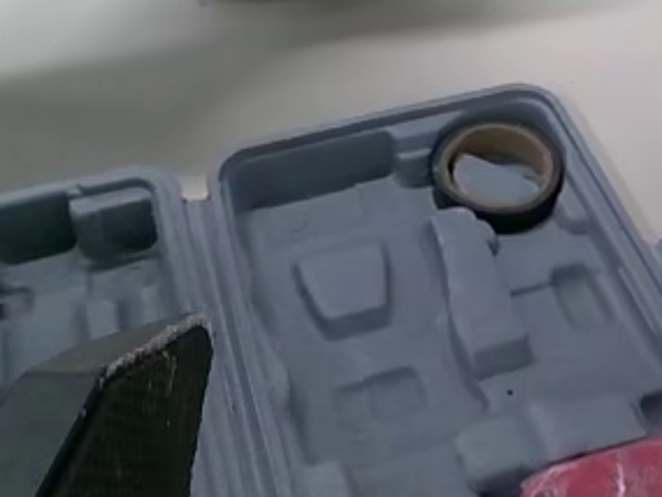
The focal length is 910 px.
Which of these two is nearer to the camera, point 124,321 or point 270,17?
point 124,321

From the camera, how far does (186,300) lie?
267mm

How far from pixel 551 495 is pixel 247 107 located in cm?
18.6

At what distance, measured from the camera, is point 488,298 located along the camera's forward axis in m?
0.265

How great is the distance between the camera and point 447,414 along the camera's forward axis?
0.248 m

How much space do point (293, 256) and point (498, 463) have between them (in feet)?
0.308

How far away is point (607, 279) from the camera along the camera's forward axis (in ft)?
0.881

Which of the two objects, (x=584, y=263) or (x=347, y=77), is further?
(x=347, y=77)

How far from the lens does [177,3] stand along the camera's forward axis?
1.258ft

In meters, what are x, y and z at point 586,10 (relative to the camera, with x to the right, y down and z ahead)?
(0.104, -0.097, 0.363)

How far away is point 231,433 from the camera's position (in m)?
0.239

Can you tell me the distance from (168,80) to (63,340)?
12.2 centimetres

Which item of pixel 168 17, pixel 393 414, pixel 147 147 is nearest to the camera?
pixel 393 414

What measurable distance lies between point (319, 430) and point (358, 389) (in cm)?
1.7

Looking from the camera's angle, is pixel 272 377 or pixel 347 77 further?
pixel 347 77

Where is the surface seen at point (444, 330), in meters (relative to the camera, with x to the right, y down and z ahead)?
(0.034, 0.024, 0.266)

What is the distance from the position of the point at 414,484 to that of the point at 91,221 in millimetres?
130

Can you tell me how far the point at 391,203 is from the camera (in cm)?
30.0

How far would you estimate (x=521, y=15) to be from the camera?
1.191ft

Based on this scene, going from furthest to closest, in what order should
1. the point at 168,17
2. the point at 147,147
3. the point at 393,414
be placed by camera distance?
the point at 168,17 > the point at 147,147 > the point at 393,414

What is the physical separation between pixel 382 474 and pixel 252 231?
95mm

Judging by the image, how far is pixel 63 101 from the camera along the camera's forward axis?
0.351m

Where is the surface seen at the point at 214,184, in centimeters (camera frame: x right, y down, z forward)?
(-3.6, -2.0, 29.3)
